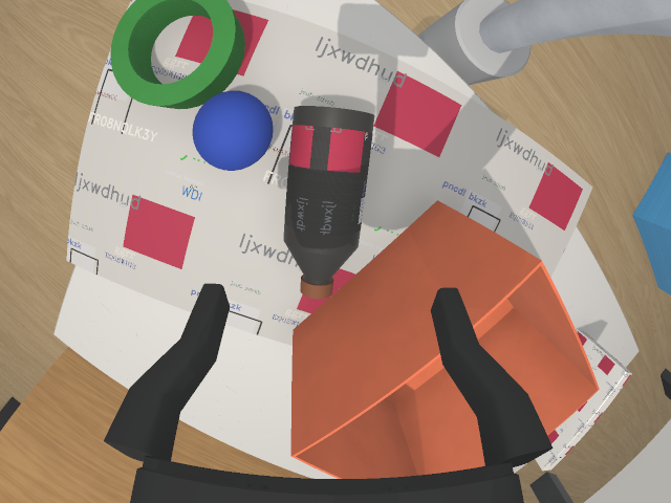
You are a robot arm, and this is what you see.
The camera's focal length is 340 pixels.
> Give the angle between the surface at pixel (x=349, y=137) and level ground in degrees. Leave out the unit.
19
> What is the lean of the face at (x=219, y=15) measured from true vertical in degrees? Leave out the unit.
90
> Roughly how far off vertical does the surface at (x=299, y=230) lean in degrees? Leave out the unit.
52
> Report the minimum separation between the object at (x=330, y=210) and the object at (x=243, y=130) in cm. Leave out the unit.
1.5
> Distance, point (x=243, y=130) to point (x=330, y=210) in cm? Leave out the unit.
8.8
